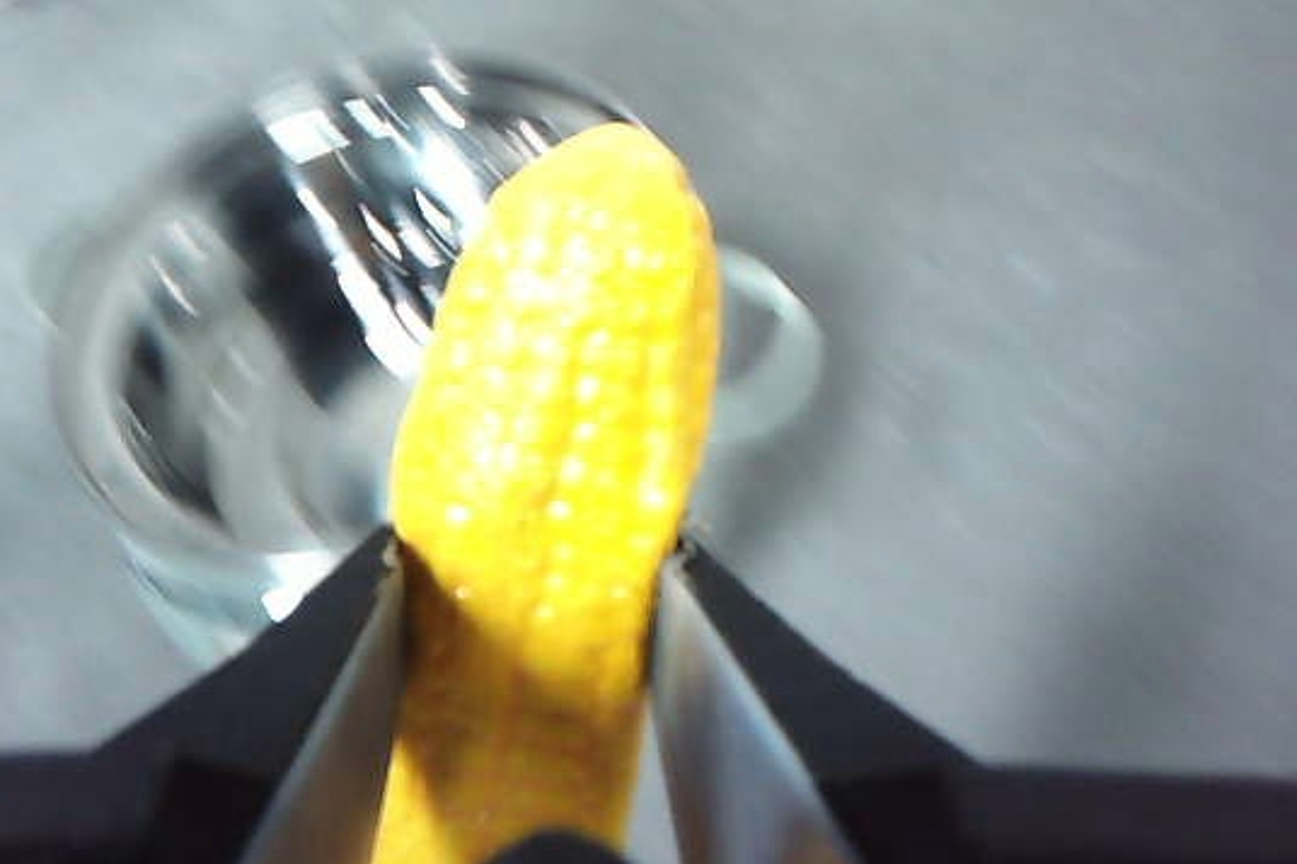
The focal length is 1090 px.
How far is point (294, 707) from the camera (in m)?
0.087
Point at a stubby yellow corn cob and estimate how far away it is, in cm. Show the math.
Location: (552, 436)
Edge pixels: (394, 505), (659, 559)
Size in the image = √((659 − 394)² + (559 − 505)²) = 270 px
Actual size ≈ 3.0 cm
Distance from the camera = focal length × actual size / size in the image = 1090 × 3.0 / 270 = 12.1 cm
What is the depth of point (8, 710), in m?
0.462
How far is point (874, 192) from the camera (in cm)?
55.1
